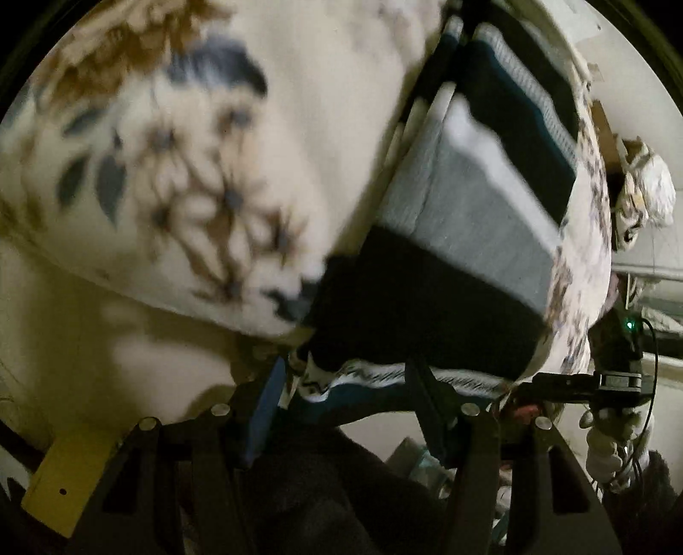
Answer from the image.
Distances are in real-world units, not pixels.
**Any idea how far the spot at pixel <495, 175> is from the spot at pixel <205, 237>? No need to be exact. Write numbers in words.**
one hundred fifty-eight millimetres

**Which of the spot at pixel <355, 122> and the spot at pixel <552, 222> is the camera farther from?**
the spot at pixel <552, 222>

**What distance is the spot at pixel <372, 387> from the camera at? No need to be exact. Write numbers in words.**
one hundred thirty-two millimetres

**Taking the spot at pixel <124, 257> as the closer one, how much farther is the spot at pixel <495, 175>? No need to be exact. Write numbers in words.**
forty-seven millimetres

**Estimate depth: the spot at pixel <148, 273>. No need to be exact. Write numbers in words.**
eighty-nine millimetres

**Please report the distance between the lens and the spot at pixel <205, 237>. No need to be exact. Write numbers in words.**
ninety-three millimetres

